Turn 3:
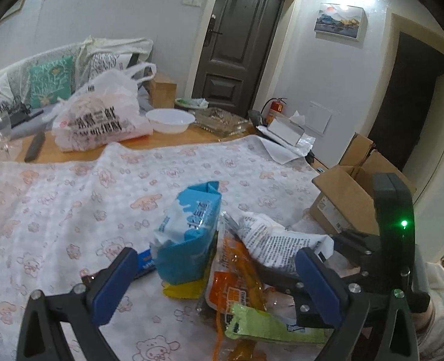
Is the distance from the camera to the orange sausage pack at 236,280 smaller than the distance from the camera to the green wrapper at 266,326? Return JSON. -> {"result": false}
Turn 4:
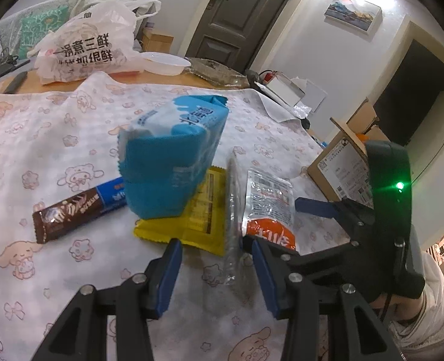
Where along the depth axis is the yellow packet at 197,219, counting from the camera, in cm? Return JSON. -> {"result_cm": 14.4}
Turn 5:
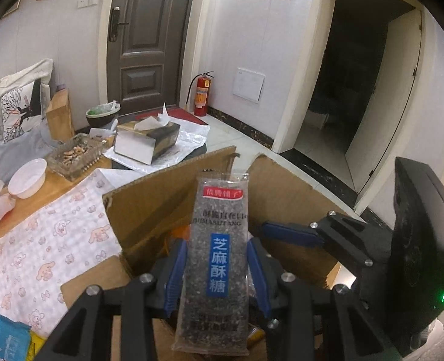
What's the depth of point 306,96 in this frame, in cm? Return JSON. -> {"result_cm": 138.7}
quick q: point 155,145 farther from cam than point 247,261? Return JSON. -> {"result": true}
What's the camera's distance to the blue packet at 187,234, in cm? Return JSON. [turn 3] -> {"result_cm": 13.7}
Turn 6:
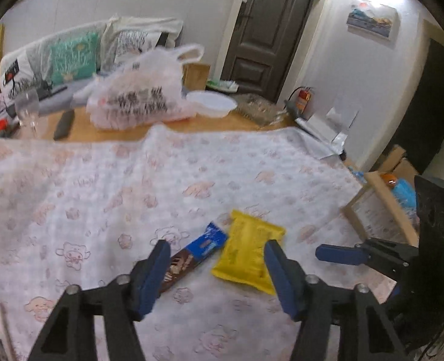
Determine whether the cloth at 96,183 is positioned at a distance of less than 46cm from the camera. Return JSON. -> {"result": true}
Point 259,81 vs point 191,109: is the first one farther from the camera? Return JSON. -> {"result": true}
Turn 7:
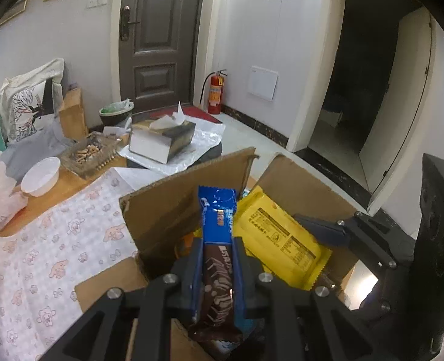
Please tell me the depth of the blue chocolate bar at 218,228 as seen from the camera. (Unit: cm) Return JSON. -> {"result_cm": 12.3}
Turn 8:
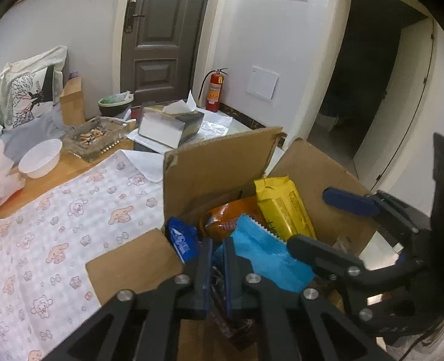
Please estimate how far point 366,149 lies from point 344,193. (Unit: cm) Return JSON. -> {"result_cm": 217.2}
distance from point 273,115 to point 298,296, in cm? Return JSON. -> {"result_cm": 172.1}
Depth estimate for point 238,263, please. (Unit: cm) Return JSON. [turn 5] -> {"result_cm": 11.2}
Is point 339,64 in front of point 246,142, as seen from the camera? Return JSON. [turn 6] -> {"result": false}
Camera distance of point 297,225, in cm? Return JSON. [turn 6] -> {"result_cm": 27.7}
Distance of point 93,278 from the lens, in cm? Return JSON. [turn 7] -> {"result_cm": 11.7}
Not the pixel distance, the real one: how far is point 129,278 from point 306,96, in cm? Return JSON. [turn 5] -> {"result_cm": 171.4}
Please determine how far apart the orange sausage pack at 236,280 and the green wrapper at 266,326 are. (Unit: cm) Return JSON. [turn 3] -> {"result_cm": 5.5}
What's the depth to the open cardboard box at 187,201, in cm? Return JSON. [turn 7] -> {"result_cm": 15.3}
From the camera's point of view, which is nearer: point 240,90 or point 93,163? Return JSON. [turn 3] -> {"result": "point 93,163"}
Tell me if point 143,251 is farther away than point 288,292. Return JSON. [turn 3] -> {"result": true}
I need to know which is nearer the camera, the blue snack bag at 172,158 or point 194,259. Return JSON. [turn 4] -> {"result": "blue snack bag at 172,158"}
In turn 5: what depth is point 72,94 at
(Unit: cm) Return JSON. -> {"result_cm": 105.5}
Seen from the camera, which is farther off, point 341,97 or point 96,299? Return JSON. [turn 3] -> {"result": "point 341,97"}
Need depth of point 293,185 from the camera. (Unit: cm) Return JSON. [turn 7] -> {"result_cm": 19.4}
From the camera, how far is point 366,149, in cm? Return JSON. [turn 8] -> {"result_cm": 163.8}
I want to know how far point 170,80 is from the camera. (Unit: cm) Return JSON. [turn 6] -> {"result_cm": 31.7}
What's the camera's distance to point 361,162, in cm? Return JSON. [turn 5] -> {"result_cm": 146.9}
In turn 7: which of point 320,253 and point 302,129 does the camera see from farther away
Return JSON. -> {"result": "point 302,129"}
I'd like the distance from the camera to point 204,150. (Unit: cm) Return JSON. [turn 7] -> {"result_cm": 44.5}
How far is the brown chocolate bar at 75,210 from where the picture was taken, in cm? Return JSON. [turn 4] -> {"result_cm": 10.4}
